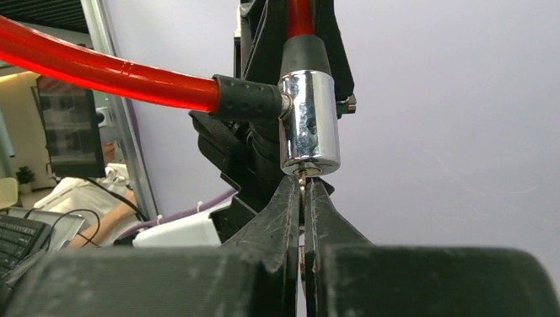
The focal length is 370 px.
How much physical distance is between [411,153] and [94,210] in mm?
585

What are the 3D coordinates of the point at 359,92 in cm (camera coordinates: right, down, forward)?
(14.5, -12.0, 64.7)

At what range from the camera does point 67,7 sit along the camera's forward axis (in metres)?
3.75

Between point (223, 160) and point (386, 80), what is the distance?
411 millimetres

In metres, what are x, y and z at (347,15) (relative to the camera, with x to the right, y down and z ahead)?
(0.118, -0.251, 0.621)

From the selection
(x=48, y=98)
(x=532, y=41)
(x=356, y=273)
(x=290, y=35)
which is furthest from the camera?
(x=48, y=98)

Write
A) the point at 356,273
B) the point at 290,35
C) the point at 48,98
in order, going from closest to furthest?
the point at 356,273, the point at 290,35, the point at 48,98

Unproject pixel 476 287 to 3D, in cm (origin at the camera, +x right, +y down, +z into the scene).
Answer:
(1.7, 1.1, 3.1)

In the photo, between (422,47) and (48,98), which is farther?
(48,98)

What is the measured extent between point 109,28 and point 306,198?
2.251ft

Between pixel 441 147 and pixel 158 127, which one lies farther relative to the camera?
pixel 158 127

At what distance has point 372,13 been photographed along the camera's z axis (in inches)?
24.10

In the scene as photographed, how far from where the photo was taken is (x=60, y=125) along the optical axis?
67.4 centimetres

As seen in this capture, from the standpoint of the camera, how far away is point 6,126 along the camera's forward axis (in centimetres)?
418.2

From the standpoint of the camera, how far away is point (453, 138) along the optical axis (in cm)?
63.5

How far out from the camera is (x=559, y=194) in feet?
2.05

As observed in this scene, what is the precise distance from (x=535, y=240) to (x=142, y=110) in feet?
2.56

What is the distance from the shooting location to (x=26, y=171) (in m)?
4.27

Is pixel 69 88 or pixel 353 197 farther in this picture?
pixel 353 197

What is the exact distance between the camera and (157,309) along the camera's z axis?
0.105 feet

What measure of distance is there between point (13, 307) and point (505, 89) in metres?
0.72

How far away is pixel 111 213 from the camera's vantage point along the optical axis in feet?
2.25

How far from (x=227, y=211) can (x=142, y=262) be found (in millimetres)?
296
